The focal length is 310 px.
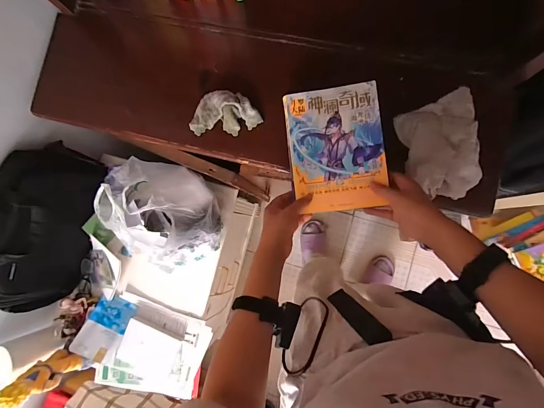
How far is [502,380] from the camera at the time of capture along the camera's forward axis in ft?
0.809

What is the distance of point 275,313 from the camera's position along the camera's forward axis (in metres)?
0.478

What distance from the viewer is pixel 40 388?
2.367ft

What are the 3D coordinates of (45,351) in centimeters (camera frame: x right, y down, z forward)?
(-61.6, 40.0, 82.8)

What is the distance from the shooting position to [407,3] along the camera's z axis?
0.556 meters

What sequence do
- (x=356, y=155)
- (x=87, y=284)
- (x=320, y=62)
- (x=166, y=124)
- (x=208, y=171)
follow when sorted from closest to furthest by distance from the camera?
(x=356, y=155)
(x=320, y=62)
(x=208, y=171)
(x=166, y=124)
(x=87, y=284)

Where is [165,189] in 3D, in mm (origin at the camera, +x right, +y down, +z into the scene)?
(-262, -35, 747)

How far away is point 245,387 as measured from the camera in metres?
0.378

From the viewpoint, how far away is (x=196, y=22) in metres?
0.712

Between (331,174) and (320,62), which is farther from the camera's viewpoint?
(320,62)

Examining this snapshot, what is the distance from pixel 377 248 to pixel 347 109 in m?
0.923

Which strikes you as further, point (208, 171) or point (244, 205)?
point (244, 205)

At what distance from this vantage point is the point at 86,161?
2.743 feet

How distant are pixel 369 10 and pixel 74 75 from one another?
26.22 inches

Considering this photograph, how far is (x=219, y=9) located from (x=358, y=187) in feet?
1.691

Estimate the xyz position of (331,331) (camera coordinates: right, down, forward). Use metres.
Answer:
(0.086, 0.185, 0.444)

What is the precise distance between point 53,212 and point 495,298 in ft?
3.027

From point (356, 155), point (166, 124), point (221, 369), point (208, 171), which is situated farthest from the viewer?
point (166, 124)

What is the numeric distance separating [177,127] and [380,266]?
1.005 meters

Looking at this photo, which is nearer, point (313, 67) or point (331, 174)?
point (331, 174)

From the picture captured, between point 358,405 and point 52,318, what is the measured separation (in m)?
0.940

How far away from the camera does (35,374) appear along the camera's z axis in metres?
0.744

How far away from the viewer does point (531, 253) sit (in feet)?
3.194
